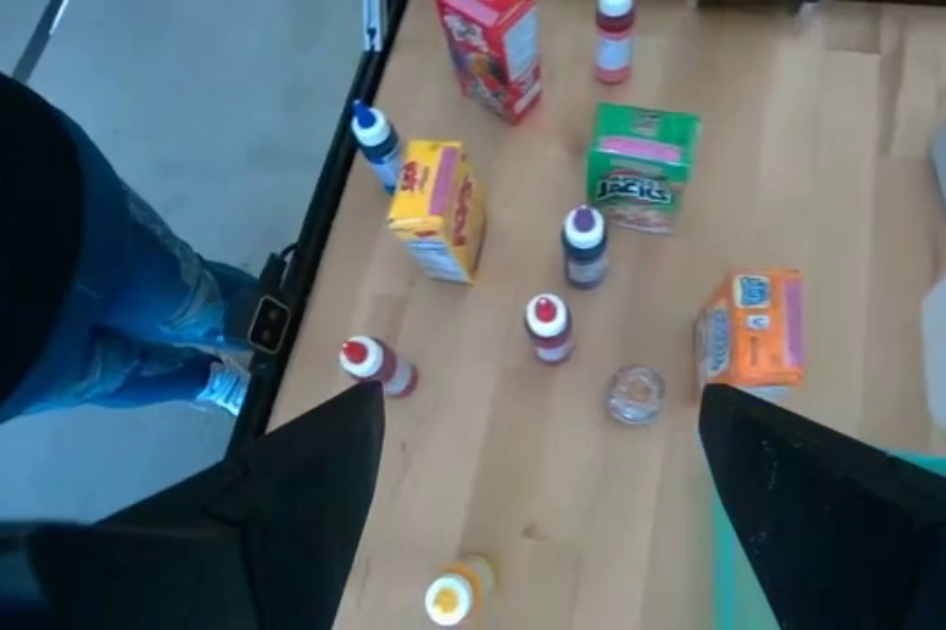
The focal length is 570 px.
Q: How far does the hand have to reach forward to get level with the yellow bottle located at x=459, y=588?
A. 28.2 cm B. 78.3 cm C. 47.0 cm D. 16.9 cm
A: D.
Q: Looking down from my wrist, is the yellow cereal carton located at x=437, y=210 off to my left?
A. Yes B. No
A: A.
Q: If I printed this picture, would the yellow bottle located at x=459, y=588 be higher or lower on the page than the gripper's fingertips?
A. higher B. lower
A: B.
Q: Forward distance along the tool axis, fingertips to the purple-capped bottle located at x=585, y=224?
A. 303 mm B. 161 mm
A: A.
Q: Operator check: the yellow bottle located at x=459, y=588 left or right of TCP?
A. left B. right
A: A.
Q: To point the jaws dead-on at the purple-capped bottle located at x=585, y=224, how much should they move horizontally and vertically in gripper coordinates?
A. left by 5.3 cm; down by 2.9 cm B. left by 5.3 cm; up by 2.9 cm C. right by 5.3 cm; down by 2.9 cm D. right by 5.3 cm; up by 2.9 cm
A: C.
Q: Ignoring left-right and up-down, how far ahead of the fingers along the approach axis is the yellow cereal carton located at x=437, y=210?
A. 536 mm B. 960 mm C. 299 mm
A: C.
